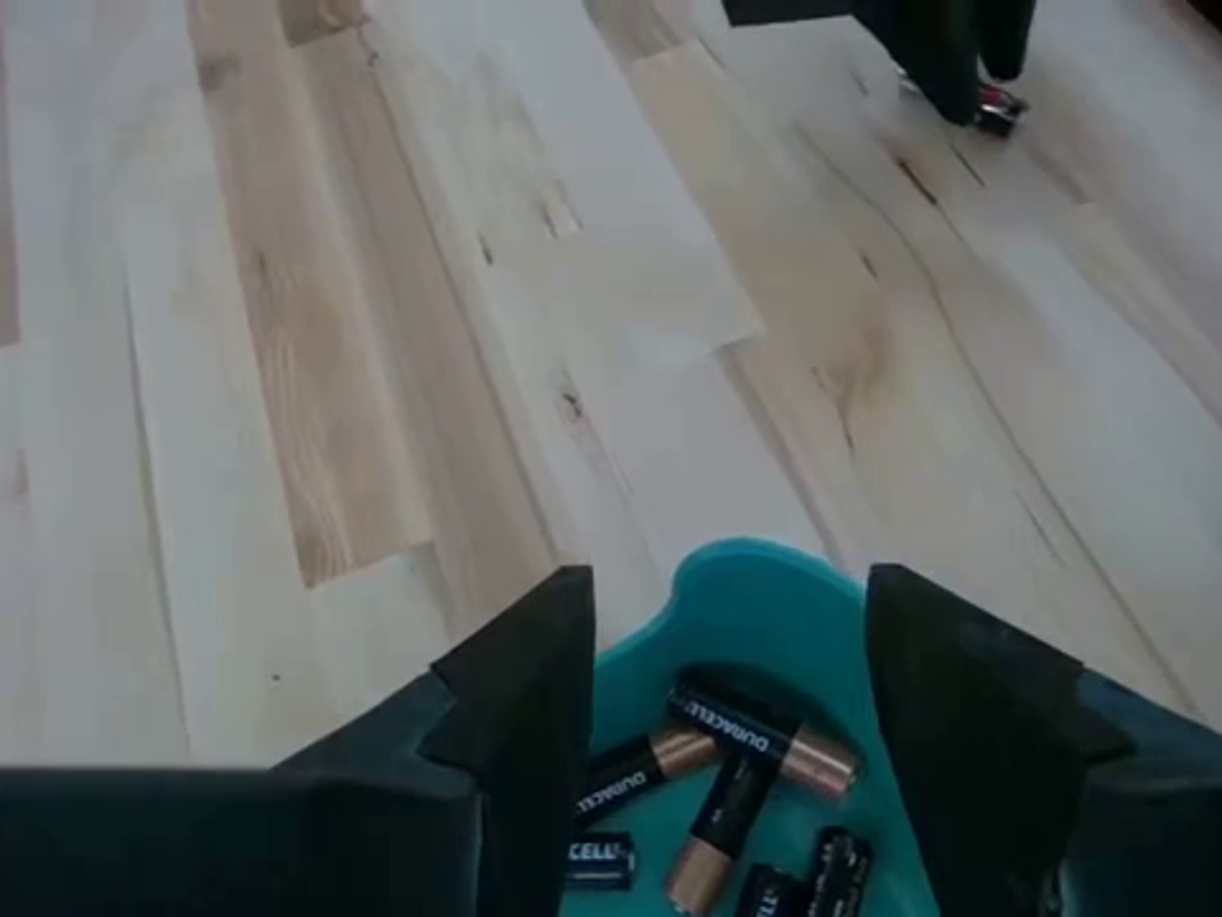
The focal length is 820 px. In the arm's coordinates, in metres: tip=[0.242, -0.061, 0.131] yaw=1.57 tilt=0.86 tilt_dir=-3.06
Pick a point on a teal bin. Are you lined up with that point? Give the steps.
Teal bin: pixel (767, 610)
Where the gripper would land if lowered vertically: (732, 752)
Error right in the image ≈ 0.010 m
Error up in the image ≈ 0.025 m
Image right, in the arm's axes = (cos(yaw), sin(yaw)) = (cos(1.57), sin(1.57)) = (0.001, 1.000)
Image up, in the arm's axes = (-sin(yaw), cos(yaw)) = (-1.000, 0.001)
Move = error right × image right + error up × image up = 0.010 × (0.001, 1.000) + 0.025 × (-1.000, 0.001) = (-0.025, 0.010) m
Goal = tip + move = (0.242, -0.061) + (-0.025, 0.010) = (0.217, -0.051) m
Distance to move = √((-0.025)² + 0.010²) = 0.027 m
Lined up (within 0.02 m)? 0.027 ≥ 0.02, so no
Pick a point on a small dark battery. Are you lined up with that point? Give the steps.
Small dark battery: pixel (602, 864)
Where the gripper would land if lowered vertically: (732, 752)
Error right in the image ≈ -0.034 m
Error up in the image ≈ -0.026 m
Image right, in the arm's axes = (cos(yaw), sin(yaw)) = (cos(1.57), sin(1.57)) = (0.001, 1.000)
Image up, in the arm's axes = (-sin(yaw), cos(yaw)) = (-1.000, 0.001)
Move = error right × image right + error up × image up = -0.034 × (0.001, 1.000) + (-0.026) × (-1.000, 0.001) = (0.026, -0.034) m
Goal = tip + move = (0.242, -0.061) + (0.026, -0.034) = (0.268, -0.095) m
Distance to move = √(0.026² + (-0.034)²) = 0.043 m
Lined up (within 0.02 m)? 0.043 ≥ 0.02, so no
